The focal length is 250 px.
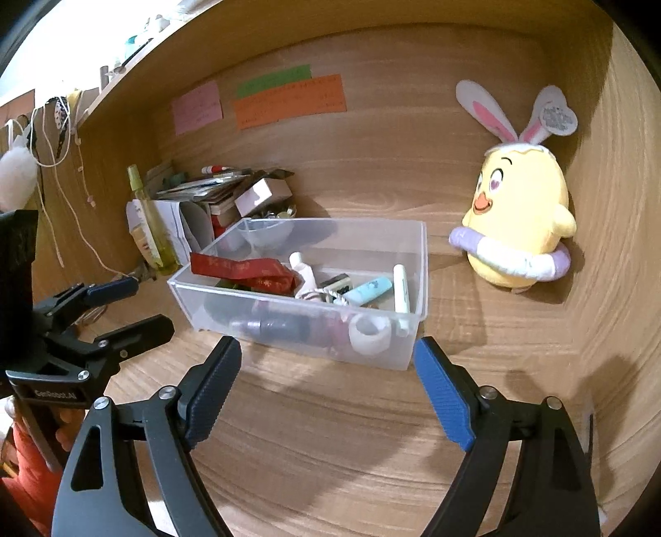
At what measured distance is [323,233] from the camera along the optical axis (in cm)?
33.1

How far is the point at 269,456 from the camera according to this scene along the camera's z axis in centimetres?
15.7

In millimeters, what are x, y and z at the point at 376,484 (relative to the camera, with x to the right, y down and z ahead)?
(35, 146, 130)

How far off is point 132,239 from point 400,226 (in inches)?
21.75

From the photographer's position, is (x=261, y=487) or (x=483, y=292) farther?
(x=483, y=292)

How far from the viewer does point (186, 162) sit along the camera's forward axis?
47.7cm

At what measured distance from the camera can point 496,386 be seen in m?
0.171

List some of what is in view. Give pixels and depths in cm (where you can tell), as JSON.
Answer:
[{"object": "white stick", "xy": [399, 285], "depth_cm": 28.5}, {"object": "red packet", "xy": [243, 270], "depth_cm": 29.1}, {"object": "white tube", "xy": [304, 269], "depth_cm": 33.0}, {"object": "yellow plush chick", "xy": [519, 206], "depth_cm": 19.7}, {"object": "clear plastic bin", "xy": [296, 325]}, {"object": "white tape roll", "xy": [369, 331], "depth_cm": 18.8}]

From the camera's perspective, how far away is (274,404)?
0.651ft

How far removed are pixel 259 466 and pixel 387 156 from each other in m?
0.413

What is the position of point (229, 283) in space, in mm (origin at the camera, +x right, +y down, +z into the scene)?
(-117, 11, 295)

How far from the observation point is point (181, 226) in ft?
1.152

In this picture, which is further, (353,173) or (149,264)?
(149,264)

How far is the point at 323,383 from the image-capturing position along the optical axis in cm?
21.2

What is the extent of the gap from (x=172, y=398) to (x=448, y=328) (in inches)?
9.84

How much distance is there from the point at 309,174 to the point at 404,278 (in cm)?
24.5

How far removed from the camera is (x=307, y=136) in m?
0.376

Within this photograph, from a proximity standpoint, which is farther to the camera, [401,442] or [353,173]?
[353,173]
